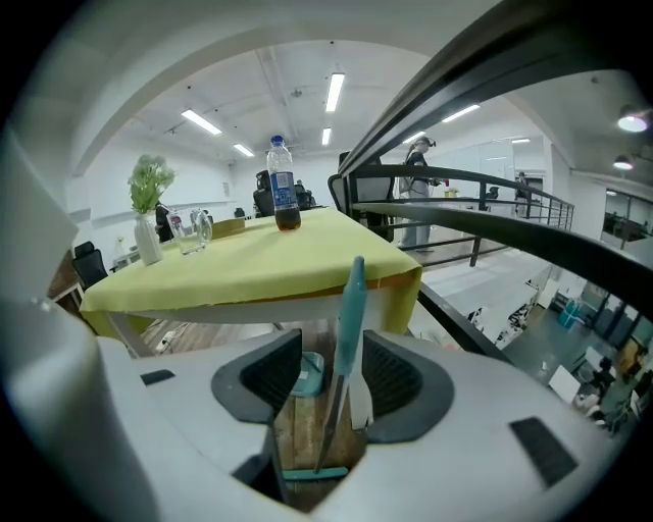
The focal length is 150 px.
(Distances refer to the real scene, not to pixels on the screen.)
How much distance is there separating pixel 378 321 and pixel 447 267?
1.696 meters

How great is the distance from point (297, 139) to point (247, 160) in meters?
2.166

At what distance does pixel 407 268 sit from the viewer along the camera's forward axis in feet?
0.430

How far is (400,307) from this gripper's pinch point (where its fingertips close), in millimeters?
102

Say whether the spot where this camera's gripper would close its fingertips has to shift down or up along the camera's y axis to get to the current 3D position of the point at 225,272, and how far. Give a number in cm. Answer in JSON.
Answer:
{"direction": "up", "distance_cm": 3.5}

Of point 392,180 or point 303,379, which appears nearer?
point 303,379

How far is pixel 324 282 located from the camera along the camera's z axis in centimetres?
13.6

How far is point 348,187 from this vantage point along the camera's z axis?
2.609ft

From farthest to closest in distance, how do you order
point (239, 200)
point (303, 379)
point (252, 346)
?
point (239, 200), point (303, 379), point (252, 346)

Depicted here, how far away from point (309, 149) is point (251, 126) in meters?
2.304

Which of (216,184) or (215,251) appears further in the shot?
(216,184)

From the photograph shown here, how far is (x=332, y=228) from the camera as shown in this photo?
32.1cm

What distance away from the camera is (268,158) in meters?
0.328

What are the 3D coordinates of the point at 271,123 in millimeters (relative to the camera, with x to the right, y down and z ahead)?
(-1711, -3864, 3493)

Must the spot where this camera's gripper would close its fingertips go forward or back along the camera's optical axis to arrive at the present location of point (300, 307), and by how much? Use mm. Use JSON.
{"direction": "forward", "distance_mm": 46}

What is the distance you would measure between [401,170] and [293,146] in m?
5.678

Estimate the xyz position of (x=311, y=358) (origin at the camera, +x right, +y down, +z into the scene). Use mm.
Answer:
(-100, 533, 719)

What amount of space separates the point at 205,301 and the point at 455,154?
19.215 ft

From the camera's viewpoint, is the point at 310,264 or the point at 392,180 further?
the point at 392,180

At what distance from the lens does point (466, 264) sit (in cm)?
140.0

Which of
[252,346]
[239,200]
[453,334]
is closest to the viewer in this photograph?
[252,346]

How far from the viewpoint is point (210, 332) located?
1.009 m

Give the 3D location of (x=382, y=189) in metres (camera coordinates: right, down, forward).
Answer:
(0.398, -0.527, 1.113)

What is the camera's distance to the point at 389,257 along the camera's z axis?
145 mm

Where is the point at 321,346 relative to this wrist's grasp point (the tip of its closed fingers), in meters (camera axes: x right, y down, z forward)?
(-0.049, 0.511, 0.784)

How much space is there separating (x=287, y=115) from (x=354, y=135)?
8.428ft

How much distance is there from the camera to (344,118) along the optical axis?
12.149ft
